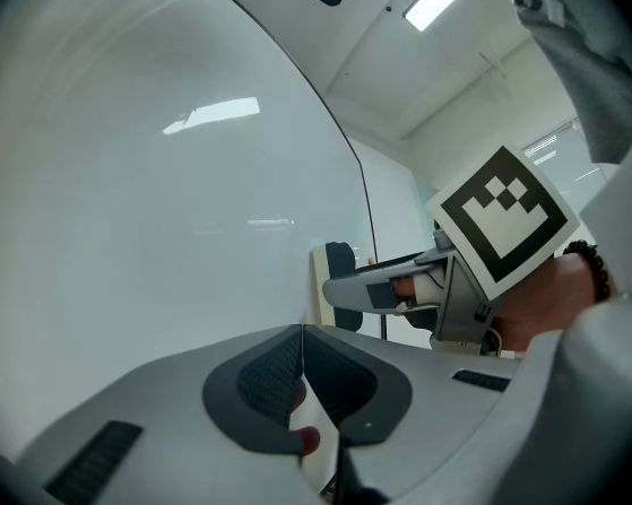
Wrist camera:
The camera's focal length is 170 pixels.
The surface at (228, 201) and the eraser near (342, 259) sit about 14.3 cm from each other.
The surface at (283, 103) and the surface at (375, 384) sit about 32.6 cm from each other.
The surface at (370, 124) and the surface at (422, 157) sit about 108.8 cm from each other.
